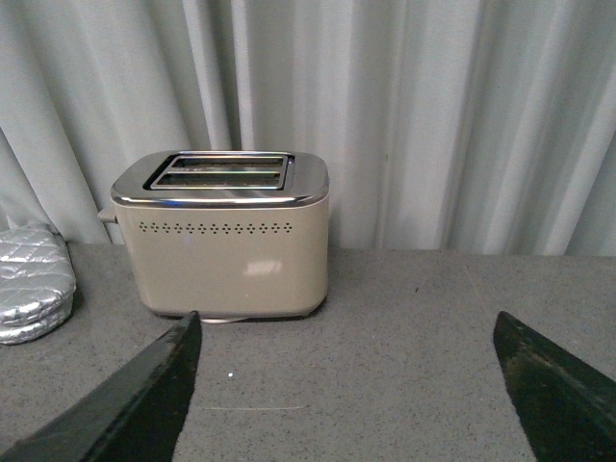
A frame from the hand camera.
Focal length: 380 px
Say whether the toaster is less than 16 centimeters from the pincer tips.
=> Nope.
